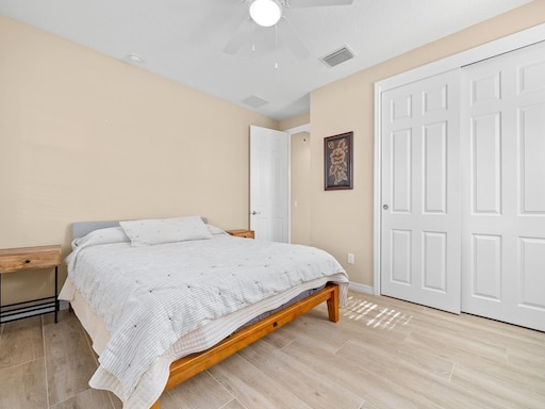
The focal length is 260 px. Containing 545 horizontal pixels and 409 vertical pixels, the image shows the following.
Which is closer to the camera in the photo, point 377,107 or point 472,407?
point 472,407

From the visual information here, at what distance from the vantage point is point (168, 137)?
11.3 ft

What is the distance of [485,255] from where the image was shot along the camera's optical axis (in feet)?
7.08

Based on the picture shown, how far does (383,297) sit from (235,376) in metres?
1.92

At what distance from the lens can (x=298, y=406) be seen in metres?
1.29

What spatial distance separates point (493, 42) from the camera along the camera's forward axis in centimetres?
210

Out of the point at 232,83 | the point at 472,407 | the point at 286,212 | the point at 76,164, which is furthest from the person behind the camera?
the point at 286,212

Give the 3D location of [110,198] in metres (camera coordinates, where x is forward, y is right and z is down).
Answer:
(3.00, -1.78, -0.06)

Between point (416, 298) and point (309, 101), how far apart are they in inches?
121

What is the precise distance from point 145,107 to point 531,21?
3862 millimetres

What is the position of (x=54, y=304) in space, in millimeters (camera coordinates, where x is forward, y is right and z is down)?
(2520, -1996, 924)

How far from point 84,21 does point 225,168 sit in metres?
2.12

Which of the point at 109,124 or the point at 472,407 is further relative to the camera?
the point at 109,124

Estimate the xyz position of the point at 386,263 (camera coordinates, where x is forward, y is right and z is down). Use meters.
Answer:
(2.79, 1.31, 0.67)

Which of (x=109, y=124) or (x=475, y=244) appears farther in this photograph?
(x=109, y=124)

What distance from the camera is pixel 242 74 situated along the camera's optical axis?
3191 mm

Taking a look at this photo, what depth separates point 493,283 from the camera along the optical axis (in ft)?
6.94

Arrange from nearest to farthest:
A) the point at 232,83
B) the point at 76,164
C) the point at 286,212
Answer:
the point at 76,164
the point at 232,83
the point at 286,212

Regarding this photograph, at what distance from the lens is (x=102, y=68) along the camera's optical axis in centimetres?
295

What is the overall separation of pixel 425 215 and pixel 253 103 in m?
2.94

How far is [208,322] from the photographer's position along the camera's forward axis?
133 cm

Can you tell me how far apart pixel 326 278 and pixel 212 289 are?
1102 millimetres

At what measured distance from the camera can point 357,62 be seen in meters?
2.84
